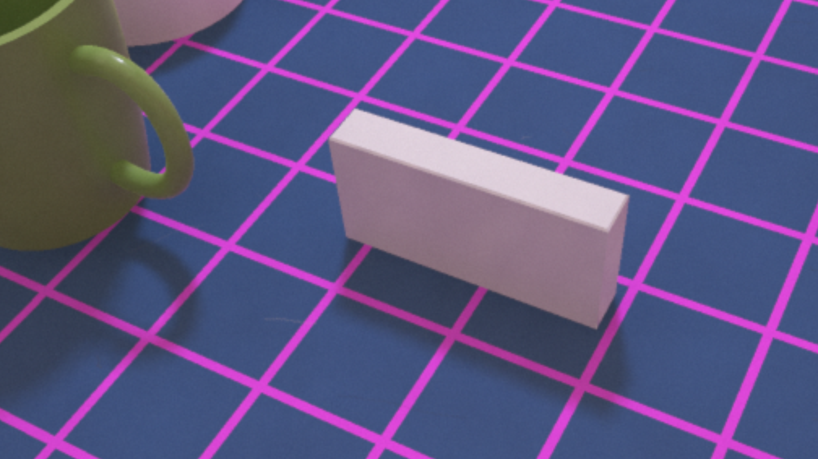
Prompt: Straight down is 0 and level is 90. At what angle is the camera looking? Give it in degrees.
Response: About 44 deg

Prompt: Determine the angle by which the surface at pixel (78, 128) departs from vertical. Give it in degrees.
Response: About 5 deg

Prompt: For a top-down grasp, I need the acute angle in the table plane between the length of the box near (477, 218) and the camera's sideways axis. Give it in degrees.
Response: About 29 deg

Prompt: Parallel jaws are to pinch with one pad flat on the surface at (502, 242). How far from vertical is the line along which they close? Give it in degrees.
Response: About 90 deg

